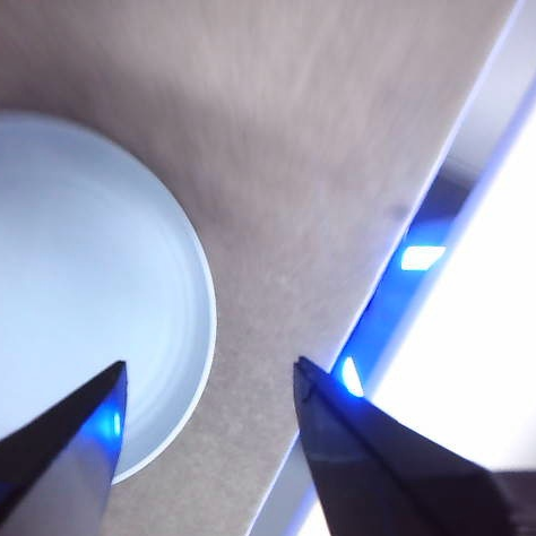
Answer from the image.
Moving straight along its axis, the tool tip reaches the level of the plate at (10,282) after 16.3 cm.
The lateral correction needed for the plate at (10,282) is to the left.
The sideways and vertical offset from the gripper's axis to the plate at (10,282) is 11.3 cm left and 3.5 cm down.
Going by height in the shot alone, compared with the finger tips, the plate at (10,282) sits higher.
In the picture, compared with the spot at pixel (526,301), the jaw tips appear lower.
